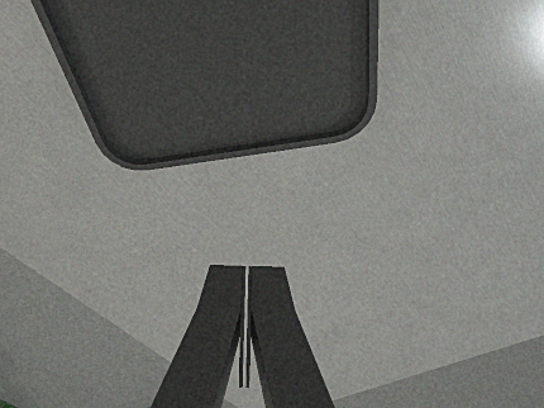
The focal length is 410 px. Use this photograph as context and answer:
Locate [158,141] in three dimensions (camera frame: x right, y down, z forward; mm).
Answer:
(-97, -54, 338)

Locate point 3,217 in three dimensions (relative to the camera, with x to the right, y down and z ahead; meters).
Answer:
(-0.266, 0.013, 0.385)

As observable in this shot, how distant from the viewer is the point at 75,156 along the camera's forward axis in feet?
1.135

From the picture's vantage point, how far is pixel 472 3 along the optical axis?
286 millimetres

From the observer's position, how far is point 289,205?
0.395 m

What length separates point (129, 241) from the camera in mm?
414

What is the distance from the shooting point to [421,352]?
0.569 metres

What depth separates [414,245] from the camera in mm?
437

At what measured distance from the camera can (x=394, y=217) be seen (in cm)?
41.1

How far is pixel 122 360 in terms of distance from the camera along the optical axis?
224.4 cm

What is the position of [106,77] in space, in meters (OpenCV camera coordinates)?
(-0.128, -0.097, 0.300)

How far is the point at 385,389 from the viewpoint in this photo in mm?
2549
